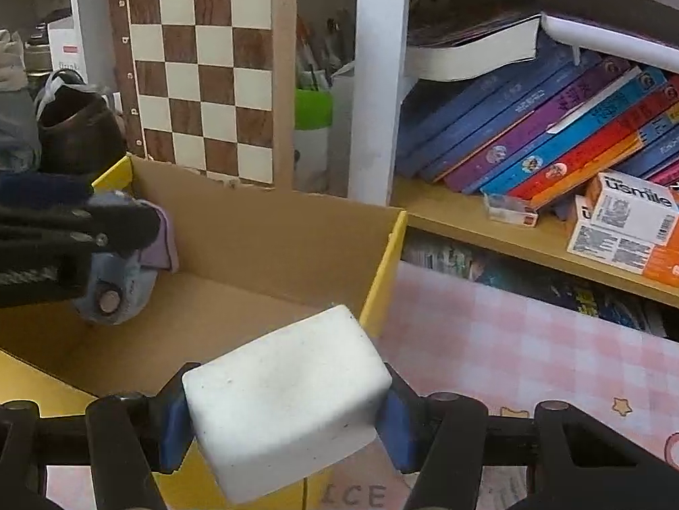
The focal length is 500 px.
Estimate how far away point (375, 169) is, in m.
0.453
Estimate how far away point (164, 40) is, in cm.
35.4
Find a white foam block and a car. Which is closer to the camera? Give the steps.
White foam block: pixel (288, 400), depth: about 11.2 cm
Car: pixel (116, 285), depth: about 21.8 cm
Compare the depths: 11.2 < 21.8
Closer to the camera: white foam block
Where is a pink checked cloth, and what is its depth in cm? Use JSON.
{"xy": [605, 366], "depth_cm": 37.7}
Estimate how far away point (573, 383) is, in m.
0.367
